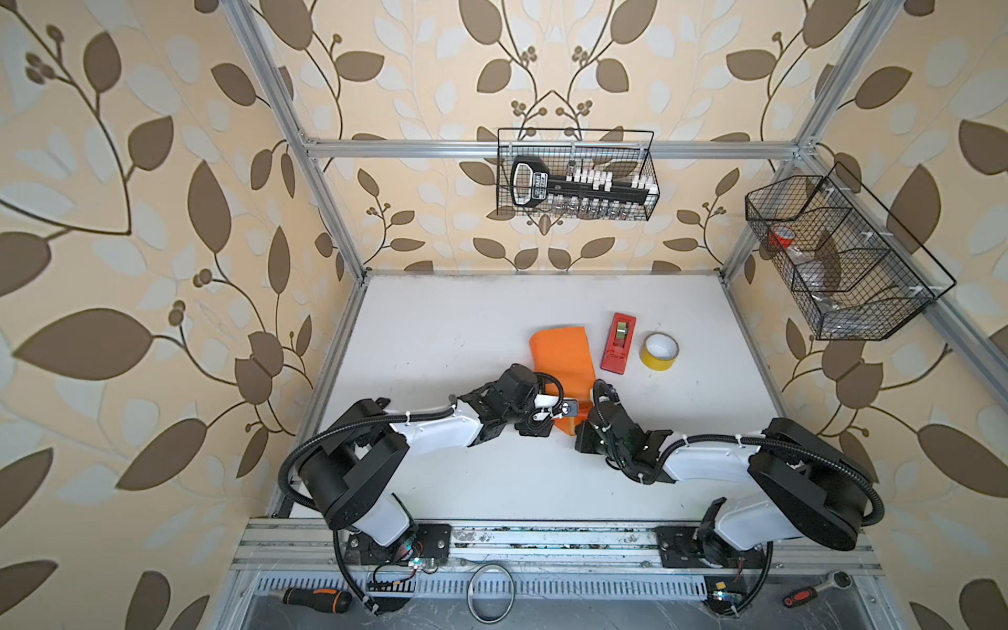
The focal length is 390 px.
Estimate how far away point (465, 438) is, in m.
0.609
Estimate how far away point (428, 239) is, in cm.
116.6
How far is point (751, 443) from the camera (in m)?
0.502
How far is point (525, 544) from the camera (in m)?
0.767
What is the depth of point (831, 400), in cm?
85.6
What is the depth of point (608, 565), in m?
0.743
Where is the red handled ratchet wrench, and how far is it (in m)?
(841, 580), 0.706 m
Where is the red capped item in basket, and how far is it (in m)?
(780, 235), 0.891 m
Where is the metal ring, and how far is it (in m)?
(482, 566), 0.691 m
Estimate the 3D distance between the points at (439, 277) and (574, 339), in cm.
48.9
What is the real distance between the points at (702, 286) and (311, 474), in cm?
114.3
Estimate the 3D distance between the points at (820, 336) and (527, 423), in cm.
55.3
